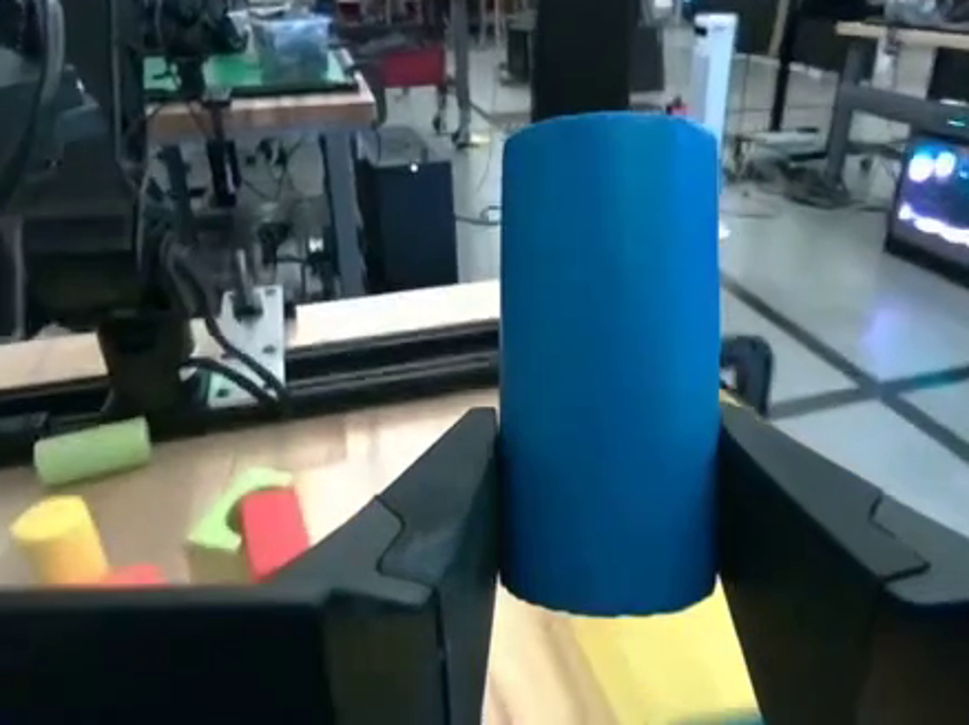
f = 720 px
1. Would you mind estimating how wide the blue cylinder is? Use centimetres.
2.7
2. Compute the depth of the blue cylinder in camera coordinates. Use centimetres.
8.5
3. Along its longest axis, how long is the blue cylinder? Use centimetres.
5.9
